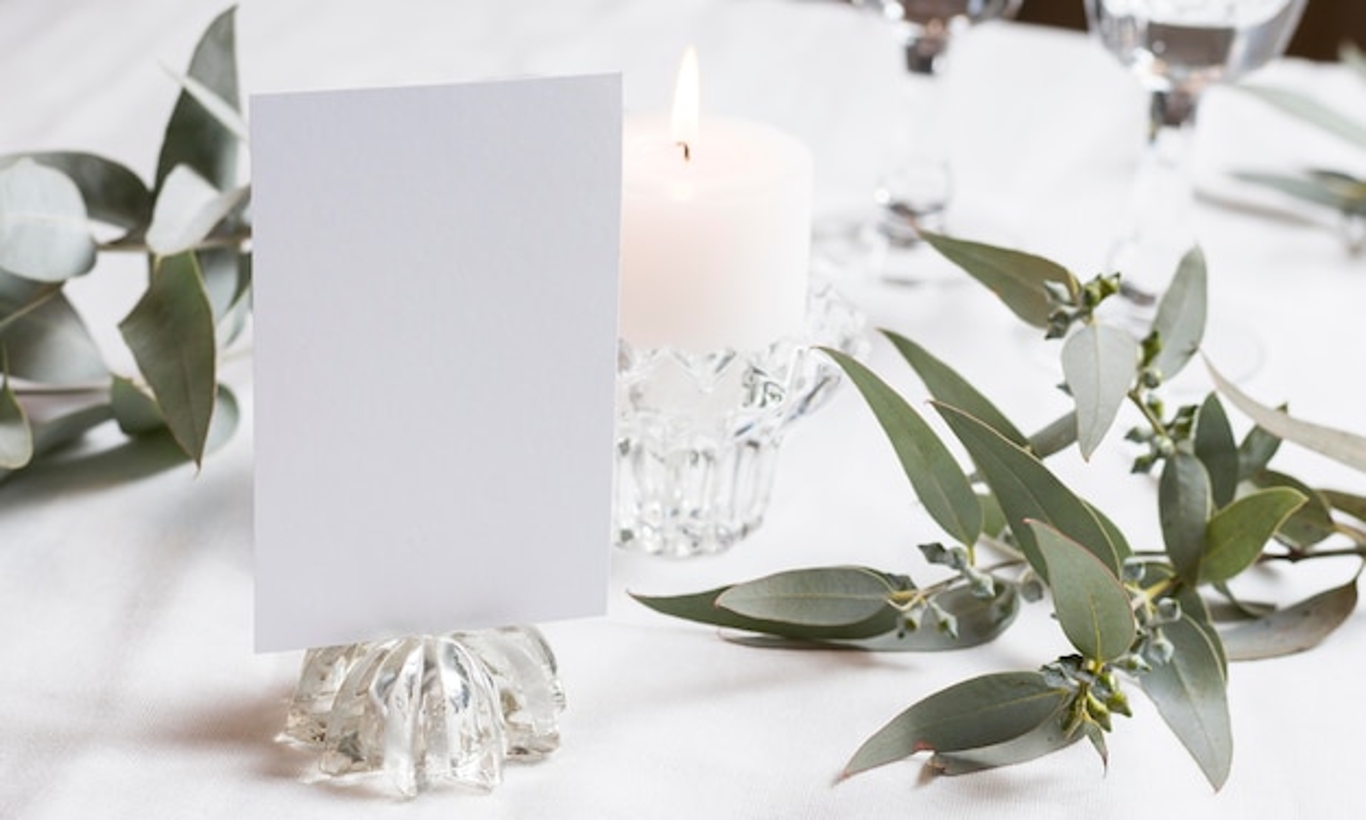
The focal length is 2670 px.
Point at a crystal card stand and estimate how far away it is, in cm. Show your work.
Position in the image: (428, 707)
Opposite edges: (286, 718), (564, 696)
Apparent size = √((564 − 286)² + (718 − 696)²) = 279 px
Physical size ≈ 7.2 cm
Depth = focal length × physical size / apparent size = 2670 × 7.2 / 279 = 68.9 cm
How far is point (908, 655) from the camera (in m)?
0.76
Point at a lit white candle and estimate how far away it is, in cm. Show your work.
Position in the image: (712, 230)
Opposite edges: (690, 51), (721, 347)
Apparent size = √((721 − 690)² + (347 − 51)²) = 298 px
Physical size ≈ 8.4 cm
Depth = focal length × physical size / apparent size = 2670 × 8.4 / 298 = 75.3 cm
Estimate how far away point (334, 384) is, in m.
0.64
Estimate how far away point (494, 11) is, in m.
1.30
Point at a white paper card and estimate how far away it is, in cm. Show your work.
Position in the image: (435, 356)
Opposite edges: (409, 631), (457, 86)
Apparent size = √((457 − 409)² + (631 − 86)²) = 547 px
Physical size ≈ 13.2 cm
Depth = focal length × physical size / apparent size = 2670 × 13.2 / 547 = 64.4 cm
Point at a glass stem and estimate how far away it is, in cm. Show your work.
Position in the image: (1159, 201)
Opposite edges: (1140, 304), (1177, 92)
Apparent size = √((1177 − 1140)² + (304 − 92)²) = 215 px
Physical size ≈ 8.1 cm
Depth = focal length × physical size / apparent size = 2670 × 8.1 / 215 = 100.6 cm
